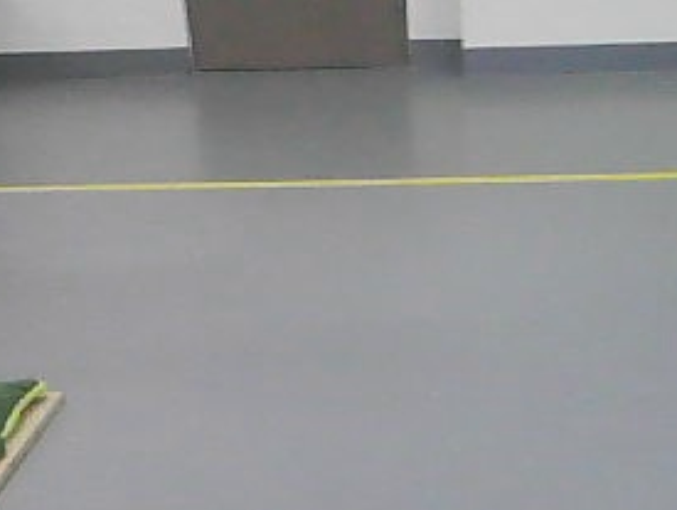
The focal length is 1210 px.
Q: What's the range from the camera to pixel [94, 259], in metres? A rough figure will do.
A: 2.98 m
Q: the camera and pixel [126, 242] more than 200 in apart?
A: No
